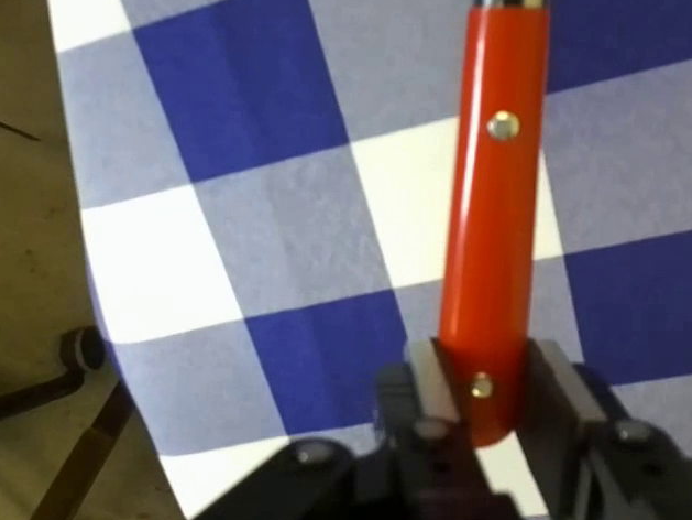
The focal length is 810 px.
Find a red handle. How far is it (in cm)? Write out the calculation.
Pixel: (485, 311)
Edges: (450, 222), (533, 229)
Size in the image = sqrt((533 - 450)^2 + (229 - 222)^2) = 83 px
Real size: about 1.6 cm
Distance = focal length * real size / size in the image = 810 * 1.6 / 83 = 15.6 cm
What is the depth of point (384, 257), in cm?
21.7
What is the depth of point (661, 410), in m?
0.227
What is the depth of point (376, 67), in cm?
19.4
